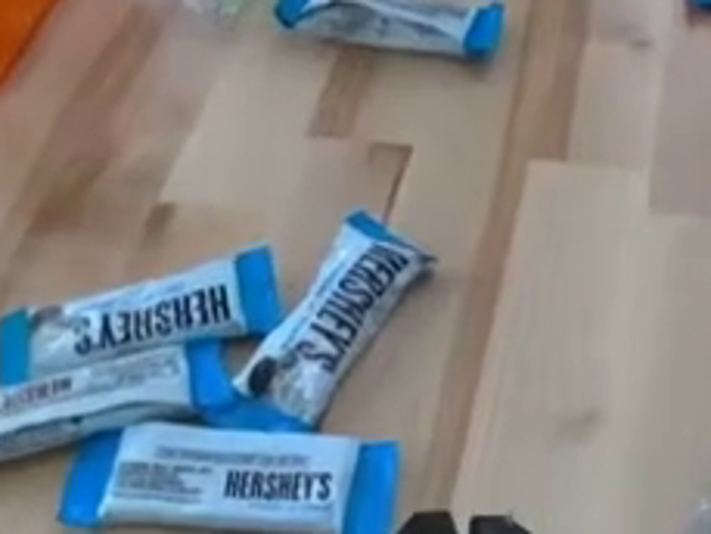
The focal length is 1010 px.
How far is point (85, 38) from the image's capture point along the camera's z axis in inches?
17.66

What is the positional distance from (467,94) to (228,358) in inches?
5.90

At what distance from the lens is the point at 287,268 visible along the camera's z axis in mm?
346

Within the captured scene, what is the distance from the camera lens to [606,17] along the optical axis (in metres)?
0.425

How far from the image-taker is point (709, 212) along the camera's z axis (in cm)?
34.5

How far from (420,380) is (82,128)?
0.605ft

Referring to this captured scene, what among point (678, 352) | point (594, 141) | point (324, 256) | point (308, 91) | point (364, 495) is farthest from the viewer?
point (308, 91)

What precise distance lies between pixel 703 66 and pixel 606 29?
0.141 ft

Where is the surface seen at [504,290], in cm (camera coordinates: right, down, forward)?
(4.9, 0.8, 33.1)

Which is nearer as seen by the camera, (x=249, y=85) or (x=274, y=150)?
(x=274, y=150)

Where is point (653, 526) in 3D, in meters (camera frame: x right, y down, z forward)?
(0.082, 0.071, 0.268)

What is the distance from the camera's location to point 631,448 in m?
0.286

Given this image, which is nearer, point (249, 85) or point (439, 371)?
point (439, 371)

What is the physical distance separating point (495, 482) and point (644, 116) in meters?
0.168

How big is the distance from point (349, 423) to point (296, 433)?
2.0cm

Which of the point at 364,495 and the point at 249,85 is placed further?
the point at 249,85

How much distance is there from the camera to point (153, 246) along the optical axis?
1.179 ft

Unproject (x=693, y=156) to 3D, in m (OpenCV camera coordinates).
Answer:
(0.122, -0.039, 0.365)

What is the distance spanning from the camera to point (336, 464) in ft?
0.915

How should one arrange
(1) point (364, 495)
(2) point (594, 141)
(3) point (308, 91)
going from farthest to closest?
1. (3) point (308, 91)
2. (2) point (594, 141)
3. (1) point (364, 495)

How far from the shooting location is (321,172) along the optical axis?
0.377m

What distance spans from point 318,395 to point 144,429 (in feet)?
0.170

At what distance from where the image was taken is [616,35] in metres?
0.415
